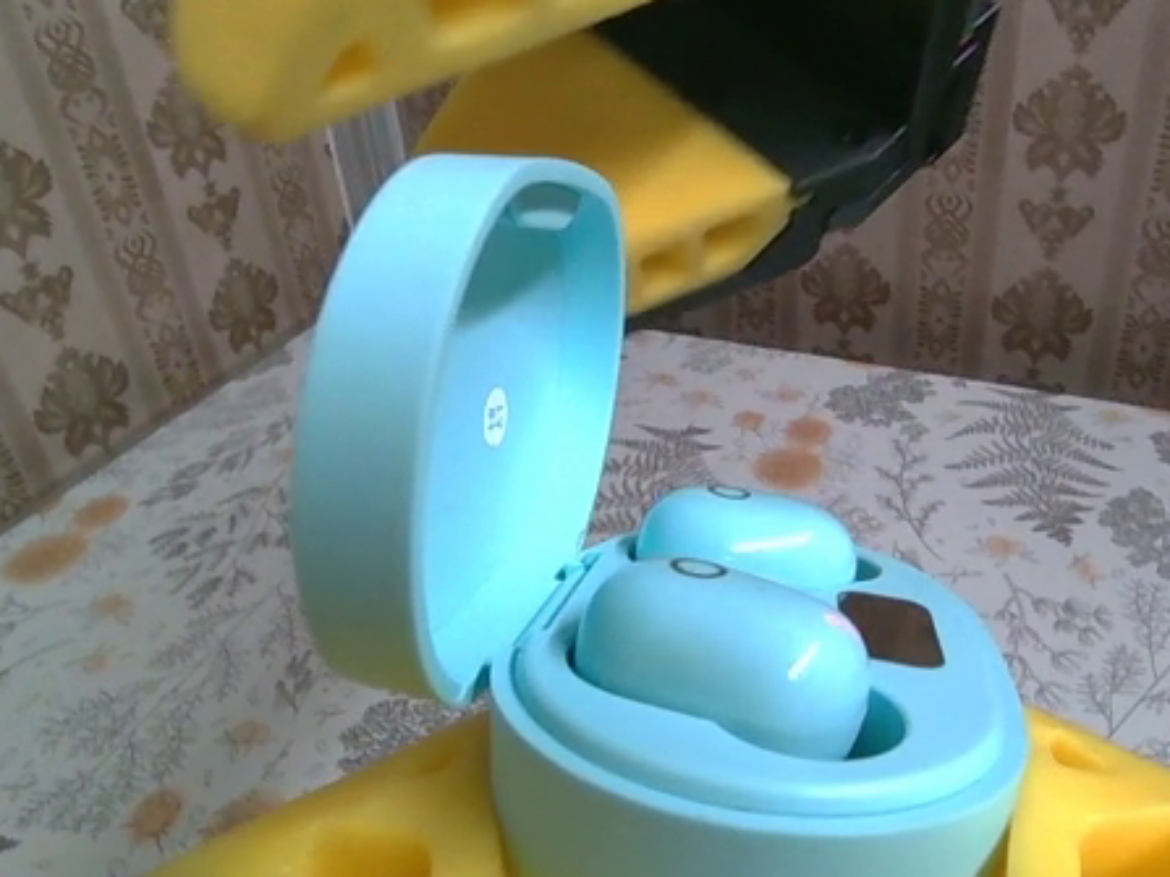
**What's the end-to-end length of the pale teal earbud near x=692, y=637?**
Best guess, 2.0 cm.

**Where along the depth axis is the light blue charging case near x=728, y=873, counting from the camera?**
5.8 cm.

